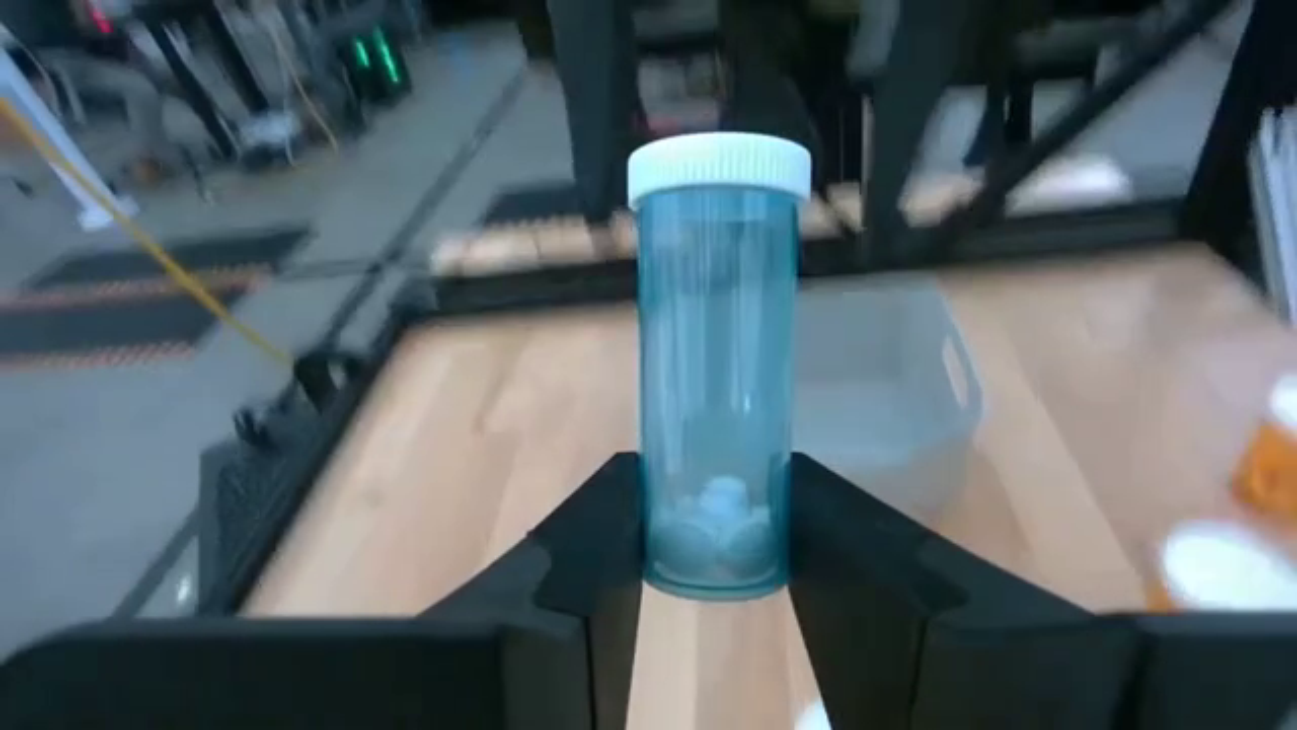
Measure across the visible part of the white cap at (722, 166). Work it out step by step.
Actual span ≈ 2.5 cm
Edges: (629, 172), (809, 162)
Apparent span = √((809 - 629)² + (172 - 162)²) = 180 px
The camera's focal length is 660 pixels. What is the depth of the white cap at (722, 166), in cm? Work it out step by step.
Distance from the camera = focal length · actual span / apparent span = 660 · 2.5 / 180 = 9.2 cm
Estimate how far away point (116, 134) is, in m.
4.28
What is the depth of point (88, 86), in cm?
401.3
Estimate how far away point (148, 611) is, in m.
1.53
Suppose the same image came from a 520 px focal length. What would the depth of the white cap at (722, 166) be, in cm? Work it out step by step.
Distance from the camera = focal length · actual span / apparent span = 520 · 2.5 / 180 = 7.2 cm
